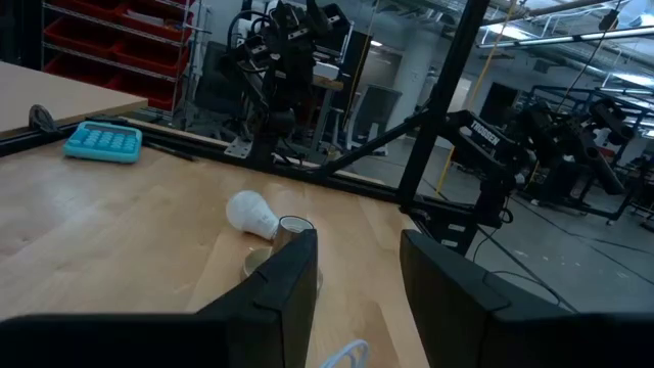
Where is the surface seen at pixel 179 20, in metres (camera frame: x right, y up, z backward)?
(-1.276, 1.412, -2.784)

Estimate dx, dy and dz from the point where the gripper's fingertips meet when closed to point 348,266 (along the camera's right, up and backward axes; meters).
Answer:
(0.018, -0.097, -0.378)

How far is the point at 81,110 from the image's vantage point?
2.508 feet

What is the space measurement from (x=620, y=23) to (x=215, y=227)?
229.28 inches

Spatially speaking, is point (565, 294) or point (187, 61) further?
point (187, 61)

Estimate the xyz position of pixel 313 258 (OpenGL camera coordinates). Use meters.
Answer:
(-0.004, -0.019, -0.089)

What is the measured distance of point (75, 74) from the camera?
2.694 meters

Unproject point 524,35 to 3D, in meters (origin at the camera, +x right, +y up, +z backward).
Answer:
(2.861, 2.232, -4.807)

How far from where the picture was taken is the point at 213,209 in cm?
52.7

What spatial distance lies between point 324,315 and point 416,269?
0.308 meters

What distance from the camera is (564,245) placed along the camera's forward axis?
3.600 meters

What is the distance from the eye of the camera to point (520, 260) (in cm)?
285.6

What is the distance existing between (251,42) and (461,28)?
1.448 feet

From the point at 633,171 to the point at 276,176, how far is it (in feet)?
18.155

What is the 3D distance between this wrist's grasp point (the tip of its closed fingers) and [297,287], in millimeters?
42

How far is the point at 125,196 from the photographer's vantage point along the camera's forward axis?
484 millimetres

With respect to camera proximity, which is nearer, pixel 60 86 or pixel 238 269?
pixel 238 269

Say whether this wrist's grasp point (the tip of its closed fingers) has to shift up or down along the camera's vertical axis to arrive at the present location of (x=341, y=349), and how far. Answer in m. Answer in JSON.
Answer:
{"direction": "down", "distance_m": 0.143}

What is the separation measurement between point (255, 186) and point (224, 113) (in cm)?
277.3

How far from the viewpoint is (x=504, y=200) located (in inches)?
32.84

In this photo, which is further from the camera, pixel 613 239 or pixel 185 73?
pixel 613 239

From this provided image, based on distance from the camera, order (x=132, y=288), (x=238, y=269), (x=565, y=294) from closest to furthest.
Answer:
(x=132, y=288) → (x=238, y=269) → (x=565, y=294)

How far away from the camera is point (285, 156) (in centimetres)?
79.0

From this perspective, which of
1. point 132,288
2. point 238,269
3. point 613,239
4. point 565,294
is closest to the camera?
point 132,288

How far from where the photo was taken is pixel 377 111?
272.3 cm

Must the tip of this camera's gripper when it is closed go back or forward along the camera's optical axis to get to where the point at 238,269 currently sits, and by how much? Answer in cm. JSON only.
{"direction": "forward", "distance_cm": 29.3}

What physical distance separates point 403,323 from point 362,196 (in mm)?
438
